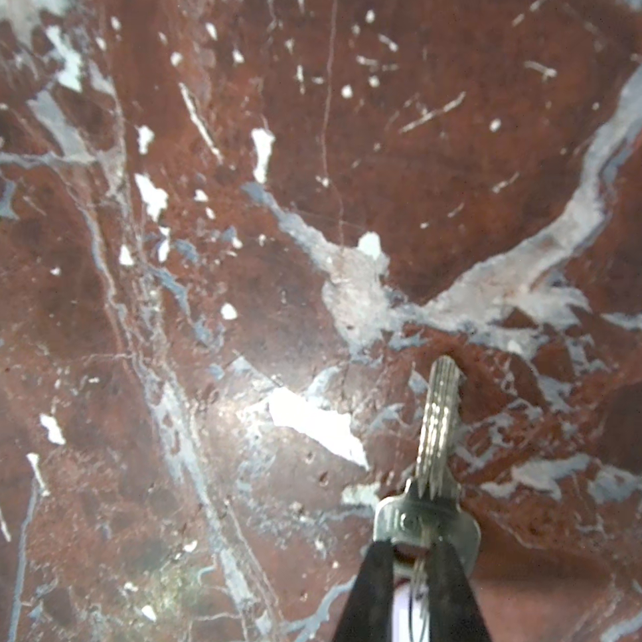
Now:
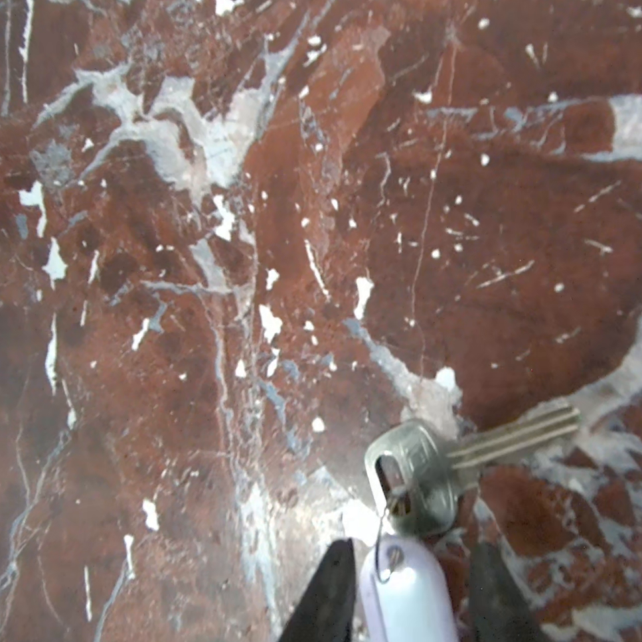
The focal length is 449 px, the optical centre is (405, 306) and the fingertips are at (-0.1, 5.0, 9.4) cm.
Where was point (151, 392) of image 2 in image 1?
[20, 294]
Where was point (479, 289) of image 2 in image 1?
[402, 133]
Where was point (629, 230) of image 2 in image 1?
[576, 45]
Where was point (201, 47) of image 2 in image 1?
out of view
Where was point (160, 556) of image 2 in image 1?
[74, 470]
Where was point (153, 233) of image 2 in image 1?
out of view
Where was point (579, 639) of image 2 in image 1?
[518, 492]
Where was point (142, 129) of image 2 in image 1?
out of view
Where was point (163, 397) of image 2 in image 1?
[37, 298]
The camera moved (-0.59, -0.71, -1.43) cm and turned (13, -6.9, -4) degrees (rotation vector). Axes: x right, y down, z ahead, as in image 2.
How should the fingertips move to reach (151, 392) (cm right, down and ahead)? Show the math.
Same point in image 1: (20, 294)
Lens distortion: small
Without the rotation = (20, 294) rotated by (-13, 6.9, 4) degrees = (100, 370)
Disparity in x = 100 − 151 = -51 px
Pixels from centre = 100 − 405 = -305 px
Depth = (focal length × move right − pixels from centre × move ahead) ÷ disparity = (449 × (-0.59) − (-305) × (-1.43)) ÷ (-51) = (-264.91 − 436.15) ÷ (-51) = -701.06 ÷ (-51) = 13.7 cm
Right of the camera = (x − centre x) × depth ÷ focal length = (151 − 405) × 13.7 ÷ 449 = -7.8 cm
Down from the camera = (y − centre y) × depth ÷ focal length = (392 − 306) × 13.7 ÷ 449 = 2.6 cm
From the fingertips = (right, down, depth) − fingertips = (-7.8, 2.6, 13.7) − (-0.1, 5.0, 9.4) = (-7.7, -2.4, 4.3) cm
Between the fingers? no
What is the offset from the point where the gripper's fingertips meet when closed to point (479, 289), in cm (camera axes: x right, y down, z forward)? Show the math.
Same point in image 1: (402, 133)
Lens distortion: small, but non-square pixels can throw off triangulation
Estimated depth ≈ 10.8 cm
Right of the camera = (x − centre x) × depth ÷ focal length = (479 − 405) × 10.8 ÷ 449 = 1.8 cm
Down from the camera = (y − centre y) × depth ÷ focal length = (289 − 306) × 10.8 ÷ 449 = -0.4 cm
From the fingertips = (right, down, depth) − fingertips = (1.8, -0.4, 10.8) − (-0.1, 5.0, 9.4) = (1.9, -5.4, 1.4) cm
Between the fingers? no
